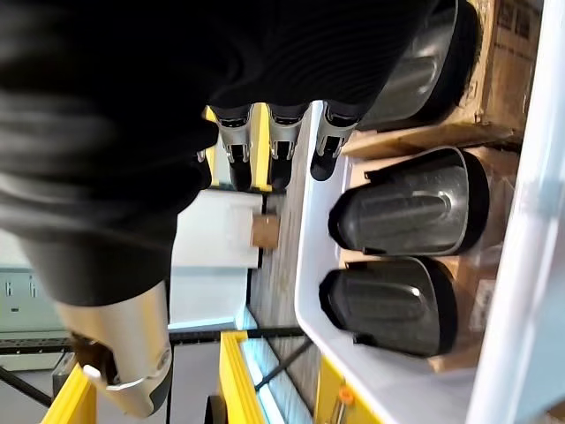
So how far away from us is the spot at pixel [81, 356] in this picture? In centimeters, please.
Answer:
7.0
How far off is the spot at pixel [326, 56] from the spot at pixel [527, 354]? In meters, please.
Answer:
0.279
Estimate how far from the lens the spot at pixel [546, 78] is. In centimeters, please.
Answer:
18.2
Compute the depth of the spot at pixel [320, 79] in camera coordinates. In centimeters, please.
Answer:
7.7
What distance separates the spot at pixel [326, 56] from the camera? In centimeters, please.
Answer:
7.0
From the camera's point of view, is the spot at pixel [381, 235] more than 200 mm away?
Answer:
Yes.
